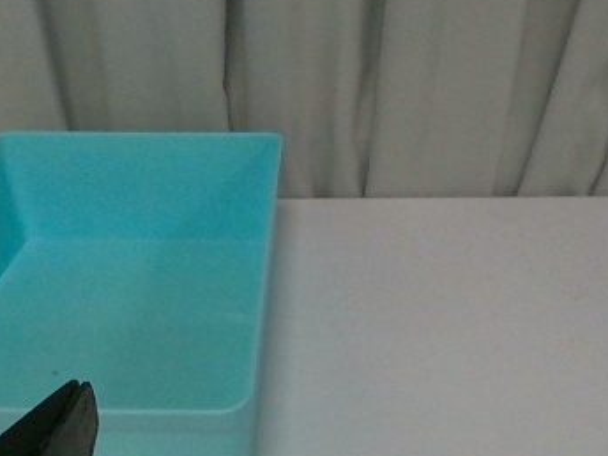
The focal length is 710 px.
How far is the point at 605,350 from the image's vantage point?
521mm

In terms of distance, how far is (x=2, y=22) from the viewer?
550mm

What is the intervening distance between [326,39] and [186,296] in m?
0.23

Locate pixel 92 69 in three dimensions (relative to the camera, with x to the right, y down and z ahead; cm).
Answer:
(-17.0, -12.8, 57.1)

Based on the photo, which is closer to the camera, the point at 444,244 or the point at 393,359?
the point at 393,359

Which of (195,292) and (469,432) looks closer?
(469,432)

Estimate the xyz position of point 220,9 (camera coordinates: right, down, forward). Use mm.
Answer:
(-64, -168, 545)

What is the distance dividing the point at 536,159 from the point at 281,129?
0.23 metres

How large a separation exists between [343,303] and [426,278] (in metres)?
0.09

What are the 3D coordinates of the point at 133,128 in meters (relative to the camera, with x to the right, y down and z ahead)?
(-0.143, -0.084, 0.593)

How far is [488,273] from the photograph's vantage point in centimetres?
63.7

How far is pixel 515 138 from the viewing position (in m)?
0.61

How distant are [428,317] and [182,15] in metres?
0.31

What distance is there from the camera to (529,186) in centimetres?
63.5

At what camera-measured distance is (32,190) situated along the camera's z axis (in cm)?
60.2

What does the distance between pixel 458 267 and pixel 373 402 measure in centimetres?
22.0

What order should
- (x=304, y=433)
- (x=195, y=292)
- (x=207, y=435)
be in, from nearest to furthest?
(x=207, y=435) → (x=304, y=433) → (x=195, y=292)

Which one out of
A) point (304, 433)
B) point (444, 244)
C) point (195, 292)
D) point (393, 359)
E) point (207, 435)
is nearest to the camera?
point (207, 435)

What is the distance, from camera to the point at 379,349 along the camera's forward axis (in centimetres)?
52.3

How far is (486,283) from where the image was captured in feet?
2.03

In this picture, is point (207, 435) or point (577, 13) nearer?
point (207, 435)

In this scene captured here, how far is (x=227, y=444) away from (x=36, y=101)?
37.7cm

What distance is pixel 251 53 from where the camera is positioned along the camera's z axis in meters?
0.56
